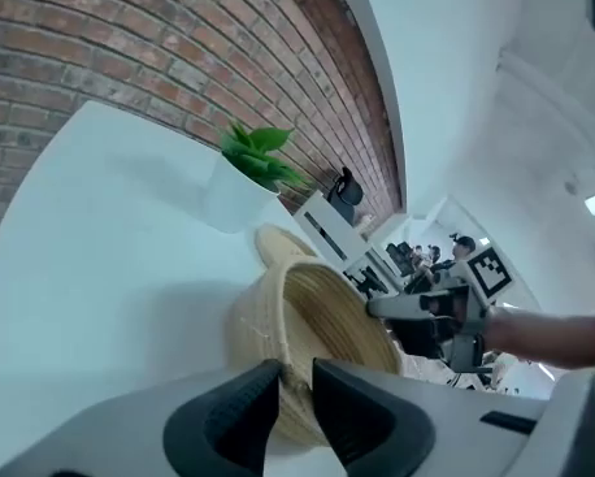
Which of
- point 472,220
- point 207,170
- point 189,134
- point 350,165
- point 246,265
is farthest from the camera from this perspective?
point 472,220

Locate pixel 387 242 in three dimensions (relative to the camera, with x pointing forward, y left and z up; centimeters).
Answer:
(289.8, -139.7, -4.2)

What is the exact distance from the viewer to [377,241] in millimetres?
2844

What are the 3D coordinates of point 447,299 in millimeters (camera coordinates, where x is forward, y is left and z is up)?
(195, -181, -69)

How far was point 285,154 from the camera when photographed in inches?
34.75

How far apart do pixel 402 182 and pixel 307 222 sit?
141.2cm

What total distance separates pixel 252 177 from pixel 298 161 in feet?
2.471

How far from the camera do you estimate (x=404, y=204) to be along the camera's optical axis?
240.4 cm

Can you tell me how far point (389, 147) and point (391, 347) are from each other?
5.063 feet

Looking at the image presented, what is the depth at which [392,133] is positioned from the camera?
1141 mm

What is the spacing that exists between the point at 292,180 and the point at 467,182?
11.077 ft

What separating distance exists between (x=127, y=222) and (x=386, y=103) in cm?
120.2

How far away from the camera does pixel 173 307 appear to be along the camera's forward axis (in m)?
0.158

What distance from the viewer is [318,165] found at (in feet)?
3.576

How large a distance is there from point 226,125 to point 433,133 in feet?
4.924

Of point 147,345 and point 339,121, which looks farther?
point 339,121

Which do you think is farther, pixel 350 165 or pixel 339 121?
pixel 350 165

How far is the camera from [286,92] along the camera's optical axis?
0.659 meters

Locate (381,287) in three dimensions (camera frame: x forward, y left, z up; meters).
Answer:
(1.369, -0.628, -0.359)

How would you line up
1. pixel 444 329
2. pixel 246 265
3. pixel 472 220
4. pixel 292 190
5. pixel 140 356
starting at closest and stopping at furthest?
pixel 140 356, pixel 444 329, pixel 246 265, pixel 292 190, pixel 472 220

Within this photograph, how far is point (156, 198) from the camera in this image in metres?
0.250

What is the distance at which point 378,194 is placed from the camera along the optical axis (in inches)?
76.14

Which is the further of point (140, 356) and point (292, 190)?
point (292, 190)
